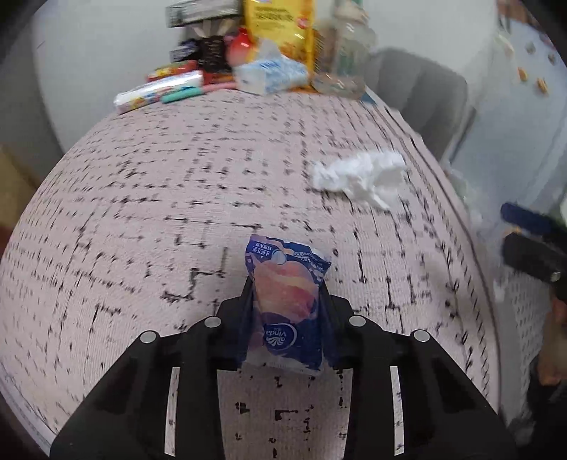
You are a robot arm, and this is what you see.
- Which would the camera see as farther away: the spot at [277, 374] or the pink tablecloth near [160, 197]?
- The pink tablecloth near [160, 197]
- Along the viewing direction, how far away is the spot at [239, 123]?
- 11.0 inches
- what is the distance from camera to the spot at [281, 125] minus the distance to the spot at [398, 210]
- 3.3 inches
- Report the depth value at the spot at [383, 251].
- 6.5 inches
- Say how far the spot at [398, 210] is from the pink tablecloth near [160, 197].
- 9.2 inches
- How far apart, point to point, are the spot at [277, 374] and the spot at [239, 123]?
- 11.7 inches
